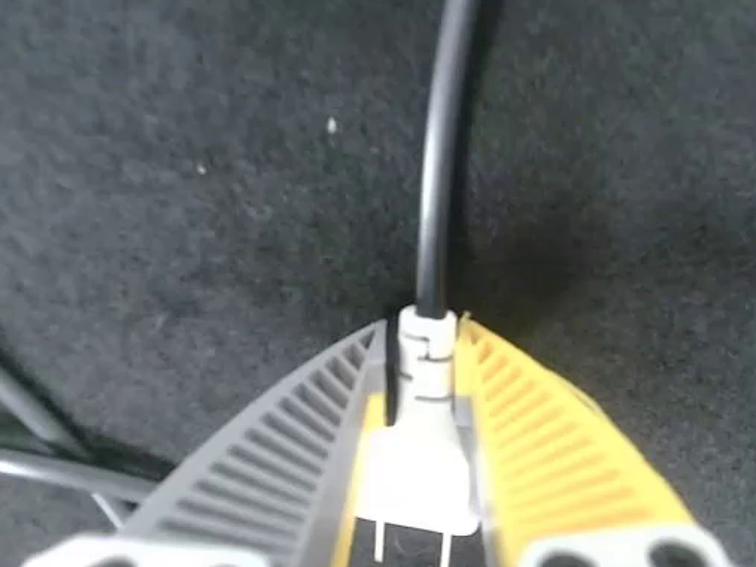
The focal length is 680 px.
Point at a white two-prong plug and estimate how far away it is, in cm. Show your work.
Pixel: (418, 478)
Endpoints: (416, 527), (441, 319)
Size in pixels = √((441 − 416)² + (527 − 319)²) = 209 px
Real size ≈ 3.9 cm
Distance = focal length × real size ÷ size in pixels = 680 × 3.9 ÷ 209 = 12.7 cm
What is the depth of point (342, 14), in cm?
11.2
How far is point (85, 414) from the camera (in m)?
0.136
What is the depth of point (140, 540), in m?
0.076
